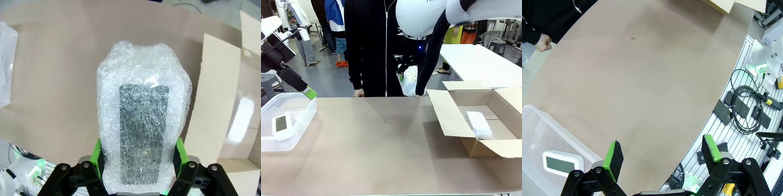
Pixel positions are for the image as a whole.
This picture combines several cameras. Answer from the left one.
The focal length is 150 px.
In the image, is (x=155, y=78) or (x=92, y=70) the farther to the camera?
(x=92, y=70)

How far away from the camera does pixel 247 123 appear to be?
360mm

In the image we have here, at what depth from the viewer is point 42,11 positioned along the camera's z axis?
397 mm

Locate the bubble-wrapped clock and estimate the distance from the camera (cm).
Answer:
(143, 122), 11.3 cm

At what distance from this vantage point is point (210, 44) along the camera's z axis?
0.913 ft

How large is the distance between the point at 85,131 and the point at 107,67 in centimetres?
38.3

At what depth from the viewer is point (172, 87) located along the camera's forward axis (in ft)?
0.343

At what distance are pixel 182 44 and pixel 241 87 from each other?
0.252 metres

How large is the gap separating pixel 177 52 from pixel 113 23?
207mm

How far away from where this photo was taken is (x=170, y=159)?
4.94 inches

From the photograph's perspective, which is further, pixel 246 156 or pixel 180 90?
pixel 246 156

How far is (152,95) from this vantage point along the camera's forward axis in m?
0.106

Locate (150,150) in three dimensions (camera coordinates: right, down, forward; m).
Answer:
(0.016, 0.042, 0.121)

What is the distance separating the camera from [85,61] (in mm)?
416

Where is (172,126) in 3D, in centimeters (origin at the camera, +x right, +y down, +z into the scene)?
(3.4, 2.0, 11.4)

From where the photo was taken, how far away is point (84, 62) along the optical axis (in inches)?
16.41

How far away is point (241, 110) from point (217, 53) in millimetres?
208
